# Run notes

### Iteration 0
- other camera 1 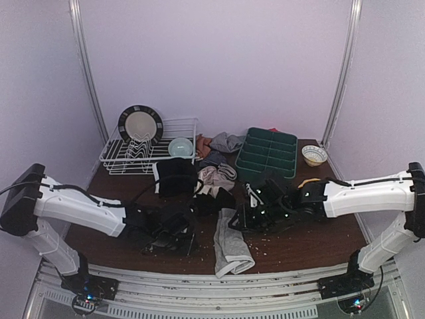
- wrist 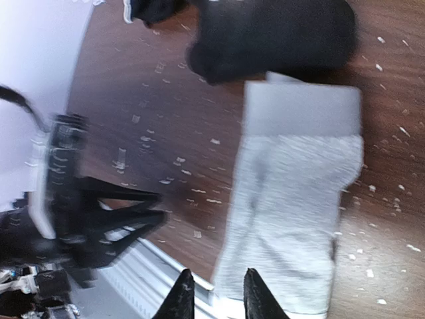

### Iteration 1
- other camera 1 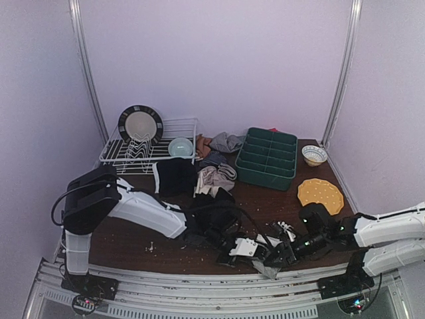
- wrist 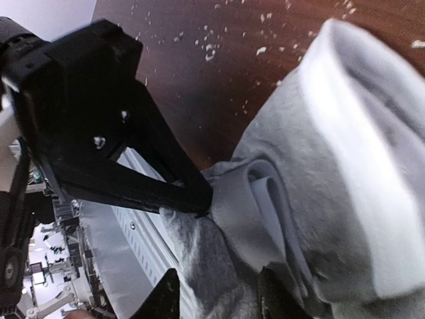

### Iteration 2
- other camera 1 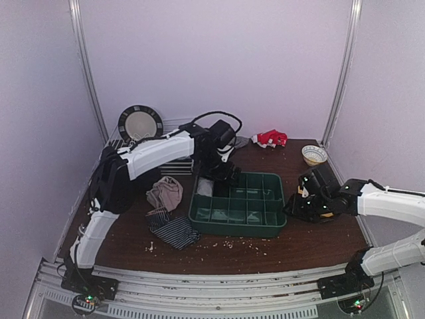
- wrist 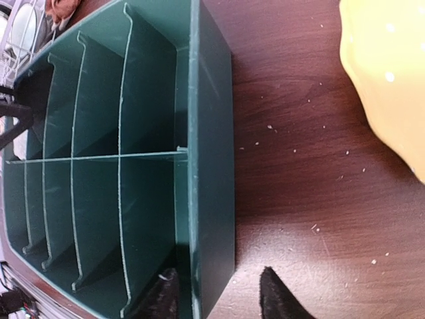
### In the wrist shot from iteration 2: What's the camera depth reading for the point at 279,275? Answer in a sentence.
I'd say 15.7 cm.

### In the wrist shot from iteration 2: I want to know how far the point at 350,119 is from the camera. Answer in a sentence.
It's 14.3 cm away.

